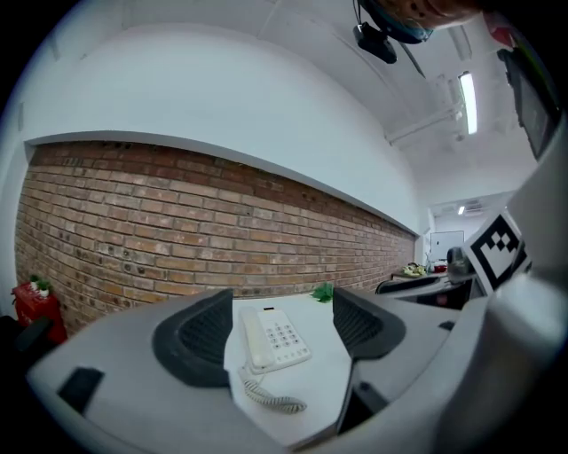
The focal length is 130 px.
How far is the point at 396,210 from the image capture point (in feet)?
4.268

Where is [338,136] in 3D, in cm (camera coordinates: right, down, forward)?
(41.7, -68.2, 88.0)

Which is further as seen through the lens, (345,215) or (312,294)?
(345,215)

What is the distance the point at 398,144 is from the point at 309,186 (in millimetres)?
2352

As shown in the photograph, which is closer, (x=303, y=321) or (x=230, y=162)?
(x=303, y=321)

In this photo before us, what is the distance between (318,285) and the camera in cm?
81.9

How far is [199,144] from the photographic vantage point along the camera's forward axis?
0.457 meters

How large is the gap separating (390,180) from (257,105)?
157.8cm

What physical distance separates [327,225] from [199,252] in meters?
0.786

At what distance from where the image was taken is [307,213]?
83.2cm

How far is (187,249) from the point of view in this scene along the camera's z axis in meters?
0.508

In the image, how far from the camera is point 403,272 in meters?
1.397

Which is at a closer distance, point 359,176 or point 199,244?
point 199,244

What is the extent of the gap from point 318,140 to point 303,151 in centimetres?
18.5

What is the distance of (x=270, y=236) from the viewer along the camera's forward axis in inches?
27.56

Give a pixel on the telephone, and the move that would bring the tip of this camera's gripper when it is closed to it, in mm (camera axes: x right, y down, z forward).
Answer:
(273,339), offset (-35, 244, 178)

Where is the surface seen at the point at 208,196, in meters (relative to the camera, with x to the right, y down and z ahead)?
(-0.356, -0.136, 0.571)

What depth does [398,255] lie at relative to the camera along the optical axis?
5.157 feet
